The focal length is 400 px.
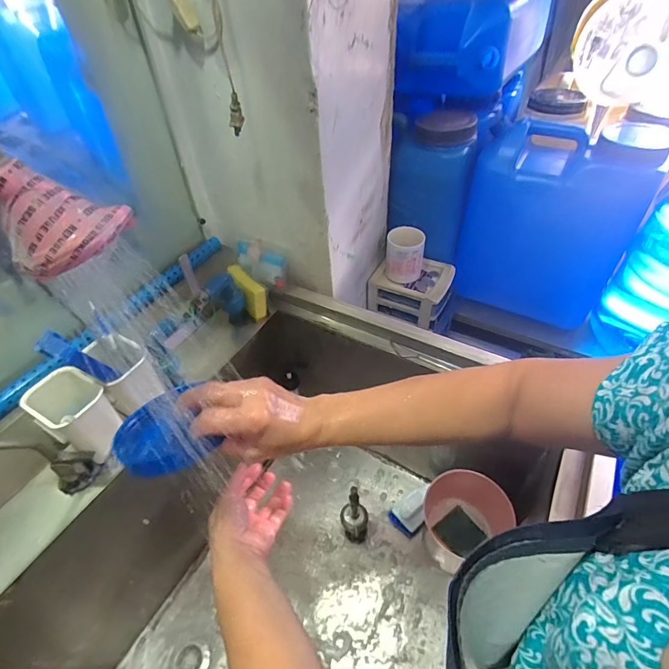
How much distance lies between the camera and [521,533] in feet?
0.885

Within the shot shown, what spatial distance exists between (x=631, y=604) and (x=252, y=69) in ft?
2.056

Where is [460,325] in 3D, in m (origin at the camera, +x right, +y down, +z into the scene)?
(0.325, -0.023, 1.023)

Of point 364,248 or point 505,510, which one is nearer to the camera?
point 505,510

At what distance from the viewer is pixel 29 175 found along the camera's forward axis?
0.216 metres

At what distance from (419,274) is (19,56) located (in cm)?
179.2

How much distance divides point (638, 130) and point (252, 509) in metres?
1.058

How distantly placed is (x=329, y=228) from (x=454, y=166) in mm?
340

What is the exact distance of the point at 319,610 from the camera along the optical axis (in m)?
0.745

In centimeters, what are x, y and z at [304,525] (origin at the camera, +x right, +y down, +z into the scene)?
(-6.4, 41.0, 85.1)

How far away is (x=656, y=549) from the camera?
220mm

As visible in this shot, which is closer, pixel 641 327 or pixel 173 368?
pixel 173 368

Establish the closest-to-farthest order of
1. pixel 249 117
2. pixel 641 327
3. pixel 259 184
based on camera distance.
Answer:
pixel 249 117
pixel 259 184
pixel 641 327

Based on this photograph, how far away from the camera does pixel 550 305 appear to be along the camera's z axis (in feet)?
3.326

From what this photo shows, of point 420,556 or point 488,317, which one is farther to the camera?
point 488,317

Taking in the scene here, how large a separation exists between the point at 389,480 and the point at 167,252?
67.4 cm

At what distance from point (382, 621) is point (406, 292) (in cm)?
64.3

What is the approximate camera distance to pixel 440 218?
0.903 metres

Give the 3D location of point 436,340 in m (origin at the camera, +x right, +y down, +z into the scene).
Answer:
(0.165, 0.009, 0.640)

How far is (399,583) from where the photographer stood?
0.771m

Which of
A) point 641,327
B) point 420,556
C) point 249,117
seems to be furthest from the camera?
point 641,327

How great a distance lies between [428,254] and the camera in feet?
3.154

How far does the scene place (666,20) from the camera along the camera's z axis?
887mm
